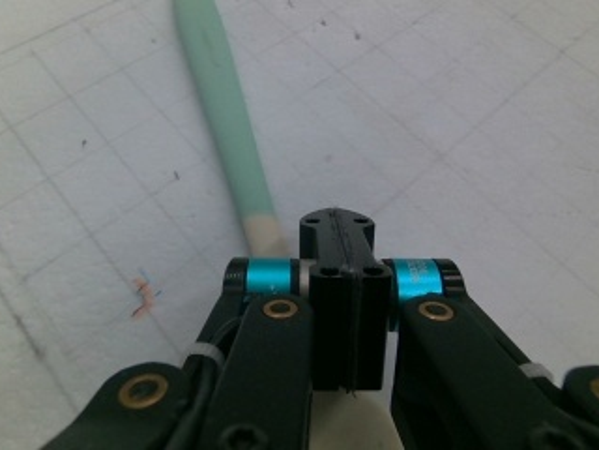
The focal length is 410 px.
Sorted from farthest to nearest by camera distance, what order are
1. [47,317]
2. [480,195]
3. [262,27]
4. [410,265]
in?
[262,27], [480,195], [47,317], [410,265]

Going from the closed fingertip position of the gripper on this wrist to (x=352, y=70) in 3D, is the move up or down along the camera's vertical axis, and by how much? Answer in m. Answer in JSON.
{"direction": "up", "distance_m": 0.062}

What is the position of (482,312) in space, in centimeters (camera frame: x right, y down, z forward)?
(3.3, 1.6, 7.5)

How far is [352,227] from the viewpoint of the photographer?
0.296 feet

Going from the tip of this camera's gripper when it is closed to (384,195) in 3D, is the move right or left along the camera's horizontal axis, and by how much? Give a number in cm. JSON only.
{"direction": "right", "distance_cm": 1.8}

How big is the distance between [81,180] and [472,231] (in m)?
0.12

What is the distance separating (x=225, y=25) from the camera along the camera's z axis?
0.492 ft

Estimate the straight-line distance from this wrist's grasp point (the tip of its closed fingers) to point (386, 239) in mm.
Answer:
18

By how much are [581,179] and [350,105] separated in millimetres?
80

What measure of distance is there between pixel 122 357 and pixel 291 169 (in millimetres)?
70

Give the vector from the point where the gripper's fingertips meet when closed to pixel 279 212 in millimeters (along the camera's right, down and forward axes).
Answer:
(-14, -10, 7)

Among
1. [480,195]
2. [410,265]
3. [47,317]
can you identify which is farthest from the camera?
[480,195]

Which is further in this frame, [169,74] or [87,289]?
[169,74]

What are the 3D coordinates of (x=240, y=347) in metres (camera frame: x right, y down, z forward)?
(-0.009, 0.018, 0.060)

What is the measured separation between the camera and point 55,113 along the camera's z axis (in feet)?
0.42

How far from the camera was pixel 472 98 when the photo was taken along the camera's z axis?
0.15 meters

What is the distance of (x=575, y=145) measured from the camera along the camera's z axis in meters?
0.14

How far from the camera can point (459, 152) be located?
13.5cm

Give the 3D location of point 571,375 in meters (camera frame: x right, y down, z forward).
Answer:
(0.037, 0.021, 0.056)

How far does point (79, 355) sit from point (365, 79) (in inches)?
4.86

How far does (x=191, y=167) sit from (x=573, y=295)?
0.387 feet

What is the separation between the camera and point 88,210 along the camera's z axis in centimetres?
11.4

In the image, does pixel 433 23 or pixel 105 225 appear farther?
pixel 433 23

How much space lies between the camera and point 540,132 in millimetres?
142

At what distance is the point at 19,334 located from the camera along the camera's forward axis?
3.88 inches

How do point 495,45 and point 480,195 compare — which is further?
point 495,45
